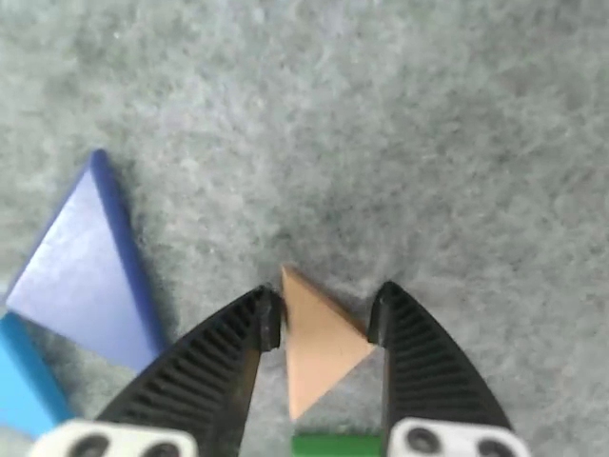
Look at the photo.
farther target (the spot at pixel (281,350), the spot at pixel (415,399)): spot at pixel (281,350)
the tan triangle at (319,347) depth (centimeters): 12
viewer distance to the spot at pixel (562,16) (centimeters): 9
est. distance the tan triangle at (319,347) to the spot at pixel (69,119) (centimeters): 8
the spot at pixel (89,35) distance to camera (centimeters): 9
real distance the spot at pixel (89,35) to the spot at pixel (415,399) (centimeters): 10
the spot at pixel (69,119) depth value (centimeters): 10
